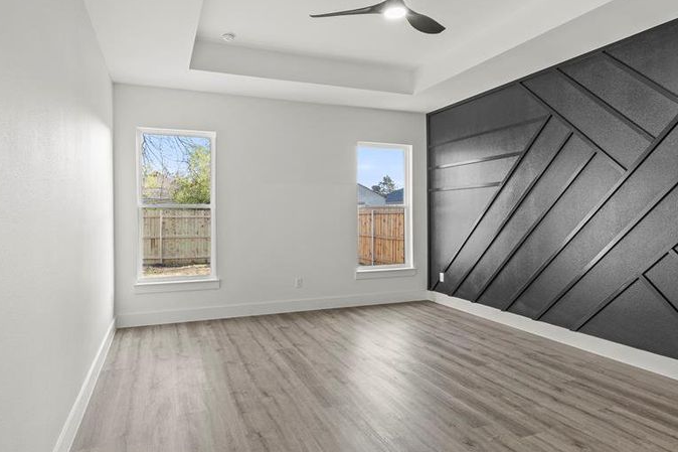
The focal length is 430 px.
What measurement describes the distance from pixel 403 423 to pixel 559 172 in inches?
114

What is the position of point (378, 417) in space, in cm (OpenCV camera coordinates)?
(24, 117, 266)

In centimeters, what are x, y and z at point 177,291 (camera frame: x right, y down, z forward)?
(-186, 75, 487)

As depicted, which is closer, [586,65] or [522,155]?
[586,65]

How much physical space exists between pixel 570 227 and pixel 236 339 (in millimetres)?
3369

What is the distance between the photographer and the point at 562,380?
10.7 feet

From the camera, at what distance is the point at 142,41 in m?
3.49

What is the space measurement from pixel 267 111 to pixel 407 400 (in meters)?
3.71

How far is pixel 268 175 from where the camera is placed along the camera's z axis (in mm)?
5237

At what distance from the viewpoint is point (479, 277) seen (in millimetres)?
5218

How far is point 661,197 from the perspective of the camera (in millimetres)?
3336

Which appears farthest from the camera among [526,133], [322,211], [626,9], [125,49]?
[322,211]

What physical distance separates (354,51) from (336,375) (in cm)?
324

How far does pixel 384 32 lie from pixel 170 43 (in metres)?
1.95

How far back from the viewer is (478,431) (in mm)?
2497

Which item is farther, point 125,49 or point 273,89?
point 273,89

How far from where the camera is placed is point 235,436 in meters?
2.43

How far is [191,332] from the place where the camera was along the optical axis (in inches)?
177

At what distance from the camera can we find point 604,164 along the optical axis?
12.3ft

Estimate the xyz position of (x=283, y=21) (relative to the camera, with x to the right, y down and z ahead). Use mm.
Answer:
(-506, -1834, 3776)

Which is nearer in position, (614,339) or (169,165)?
(614,339)

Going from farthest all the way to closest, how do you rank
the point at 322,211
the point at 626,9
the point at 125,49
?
the point at 322,211
the point at 125,49
the point at 626,9

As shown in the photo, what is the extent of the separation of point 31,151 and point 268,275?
3.72 metres
